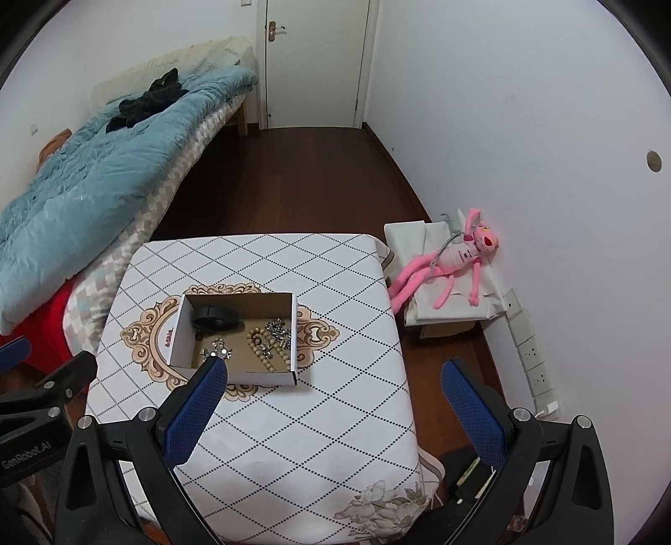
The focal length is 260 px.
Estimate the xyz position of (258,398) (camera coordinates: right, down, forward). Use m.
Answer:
(-0.111, 0.167, 0.346)

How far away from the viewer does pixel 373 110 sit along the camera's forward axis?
1.79m

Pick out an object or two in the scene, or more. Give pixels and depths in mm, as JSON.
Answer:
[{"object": "white door", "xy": [314, 63], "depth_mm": 1524}, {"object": "pink soft toy", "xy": [452, 260], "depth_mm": 811}]

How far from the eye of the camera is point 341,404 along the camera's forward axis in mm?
352

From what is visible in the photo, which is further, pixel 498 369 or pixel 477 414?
pixel 498 369

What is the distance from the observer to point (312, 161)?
1.64 meters

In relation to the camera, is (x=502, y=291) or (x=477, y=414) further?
(x=502, y=291)

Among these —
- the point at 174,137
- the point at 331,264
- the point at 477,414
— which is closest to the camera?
the point at 477,414

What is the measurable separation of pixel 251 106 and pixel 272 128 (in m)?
0.30

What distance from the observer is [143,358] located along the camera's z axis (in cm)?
35.2

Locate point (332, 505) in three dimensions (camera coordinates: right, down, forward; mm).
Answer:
(-1, 302, 258)

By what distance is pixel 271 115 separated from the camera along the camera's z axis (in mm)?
1884

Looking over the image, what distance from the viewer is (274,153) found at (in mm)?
1687

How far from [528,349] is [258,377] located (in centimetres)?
75.9

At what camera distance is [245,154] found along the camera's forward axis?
167.4 centimetres

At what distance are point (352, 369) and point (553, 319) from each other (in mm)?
591

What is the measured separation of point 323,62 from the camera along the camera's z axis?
1.53 m

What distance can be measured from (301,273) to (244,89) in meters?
1.71
